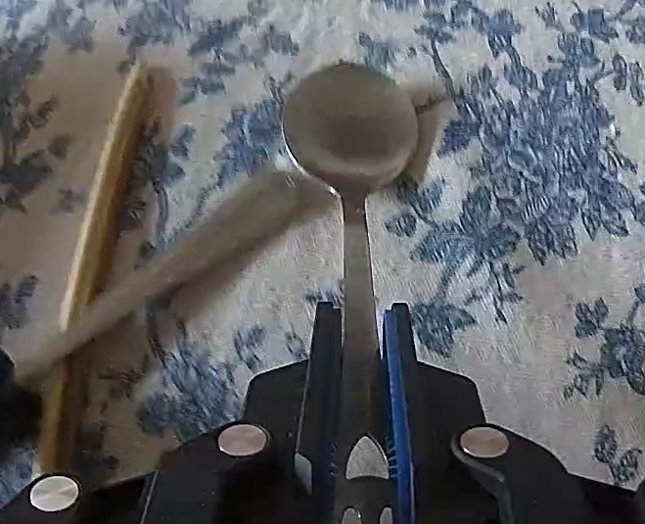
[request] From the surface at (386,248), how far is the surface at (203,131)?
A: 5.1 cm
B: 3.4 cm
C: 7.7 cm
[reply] C
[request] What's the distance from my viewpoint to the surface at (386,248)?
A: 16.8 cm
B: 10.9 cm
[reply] A
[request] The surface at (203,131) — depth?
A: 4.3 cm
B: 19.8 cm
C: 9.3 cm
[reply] B
